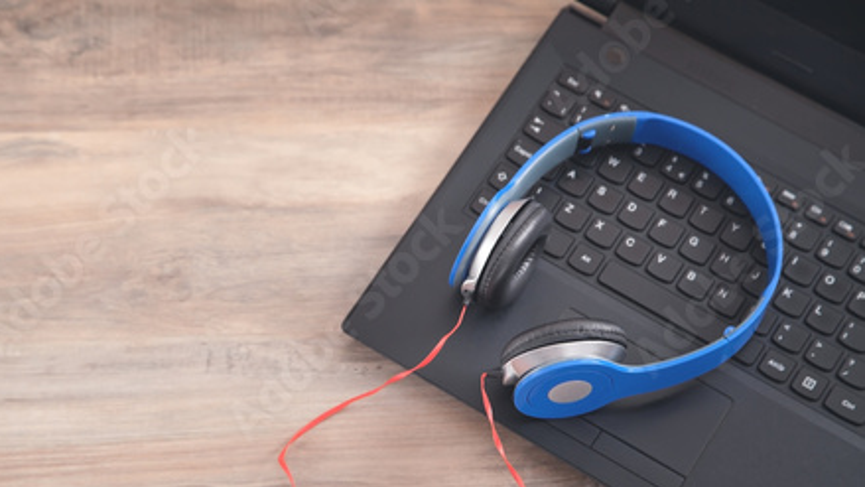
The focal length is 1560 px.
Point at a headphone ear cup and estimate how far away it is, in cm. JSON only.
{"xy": [562, 346], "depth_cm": 80.4}
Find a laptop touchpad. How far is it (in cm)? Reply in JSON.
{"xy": [668, 424], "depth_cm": 84.4}
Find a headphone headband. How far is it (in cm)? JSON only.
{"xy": [666, 369], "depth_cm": 81.6}
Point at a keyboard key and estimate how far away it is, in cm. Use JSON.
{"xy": [661, 302], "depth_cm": 85.8}
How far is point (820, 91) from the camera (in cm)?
88.3
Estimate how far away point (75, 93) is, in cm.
92.7
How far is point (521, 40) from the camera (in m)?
0.94
